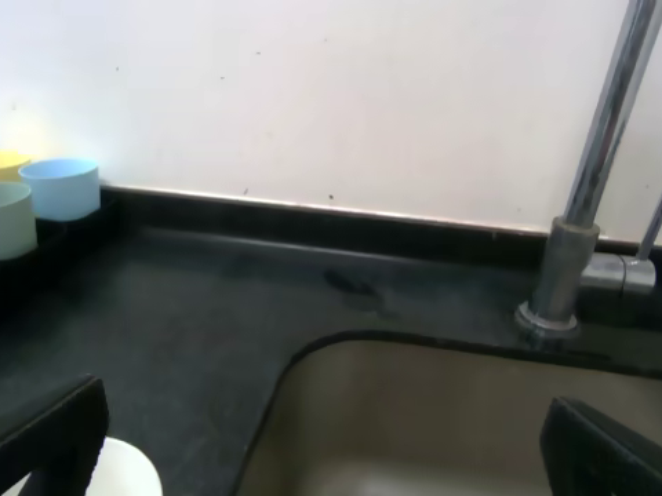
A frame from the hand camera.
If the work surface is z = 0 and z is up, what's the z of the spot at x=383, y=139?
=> about 4.9 inches
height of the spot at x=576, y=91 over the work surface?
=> about 7.2 inches
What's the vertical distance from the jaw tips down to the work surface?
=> about 6.5 inches
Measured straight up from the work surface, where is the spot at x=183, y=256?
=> about 0.0 inches
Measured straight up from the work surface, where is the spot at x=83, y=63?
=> about 7.2 inches
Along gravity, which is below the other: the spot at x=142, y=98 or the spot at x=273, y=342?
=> the spot at x=273, y=342
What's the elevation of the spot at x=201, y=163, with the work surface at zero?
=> about 3.3 inches
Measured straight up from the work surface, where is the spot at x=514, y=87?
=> about 7.2 inches
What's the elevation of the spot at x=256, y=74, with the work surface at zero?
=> about 7.2 inches
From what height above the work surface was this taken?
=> about 9.4 inches
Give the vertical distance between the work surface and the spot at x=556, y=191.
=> about 3.4 inches
